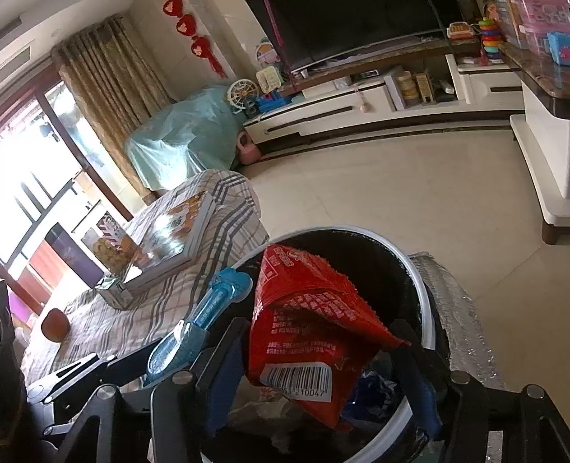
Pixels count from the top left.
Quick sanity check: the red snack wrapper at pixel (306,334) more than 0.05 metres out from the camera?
Yes.

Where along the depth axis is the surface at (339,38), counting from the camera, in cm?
133.1 centimetres.

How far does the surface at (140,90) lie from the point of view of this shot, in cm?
229.3 centimetres.

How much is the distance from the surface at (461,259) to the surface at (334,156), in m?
1.062 metres.

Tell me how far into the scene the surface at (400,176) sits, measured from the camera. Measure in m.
1.131 metres.

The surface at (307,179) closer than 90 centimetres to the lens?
No.

